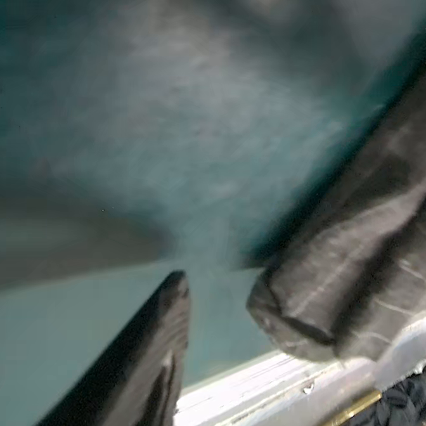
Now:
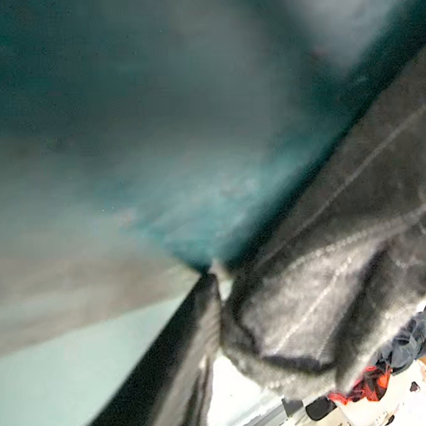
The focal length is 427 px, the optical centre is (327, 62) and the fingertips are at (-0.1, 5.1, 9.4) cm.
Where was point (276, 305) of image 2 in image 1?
[301, 271]
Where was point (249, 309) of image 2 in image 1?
[279, 275]
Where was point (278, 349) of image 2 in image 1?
[297, 313]
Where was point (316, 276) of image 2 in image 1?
[334, 250]
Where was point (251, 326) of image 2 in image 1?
[278, 290]
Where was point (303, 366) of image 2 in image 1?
[313, 334]
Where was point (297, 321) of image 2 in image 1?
[315, 289]
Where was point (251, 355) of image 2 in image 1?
[275, 315]
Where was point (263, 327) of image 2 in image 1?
[288, 290]
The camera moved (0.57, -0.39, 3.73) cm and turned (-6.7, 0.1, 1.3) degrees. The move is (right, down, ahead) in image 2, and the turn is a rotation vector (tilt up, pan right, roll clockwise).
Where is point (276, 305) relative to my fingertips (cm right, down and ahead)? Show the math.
In image 1: (301, 271)
Lens distortion: small
With the camera's turn undone = (301, 271) rotated by (6.7, -0.1, -1.3) degrees = (305, 213)
Parallax in y = 213 - 305 = -92 px
Pixels from centre = 213 - 62 = 151 px
Depth = (focal length × move down - pixels from centre × move ahead) / parallax = (427 × (-0.39) - 151 × 3.73) / (-92) = (-166.53 - 563.23) / (-92) = -729.76 / (-92) = 7.9 cm
Right of the camera ≈ -0.9 cm
Down from the camera ≈ 4.2 cm
Offset = (right, down, depth) - fingertips = (-0.9, 4.2, 7.9) - (-0.1, 5.1, 9.4) = (-0.8, -0.9, -1.5) cm
Between the fingers? maybe
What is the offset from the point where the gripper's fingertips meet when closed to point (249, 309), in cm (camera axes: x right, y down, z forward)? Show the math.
In image 1: (279, 275)
Lens distortion: small
With the camera's turn undone = (279, 275) rotated by (6.7, -0.1, -1.3) degrees = (285, 217)
Parallax in y = 217 - 309 = -92 px
Pixels from centre = 217 - 62 = 155 px
Depth = (focal length × move down - pixels from centre × move ahead) / parallax = (427 × (-0.39) - 155 × 3.73) / (-92) = (-166.53 - 578.15) / (-92) = -744.68 / (-92) = 8.1 cm
Right of the camera ≈ -1.5 cm
Down from the camera ≈ 4.4 cm
Offset = (right, down, depth) - fingertips = (-1.5, 4.4, 8.1) - (-0.1, 5.1, 9.4) = (-1.4, -0.7, -1.3) cm
Between the fingers? maybe
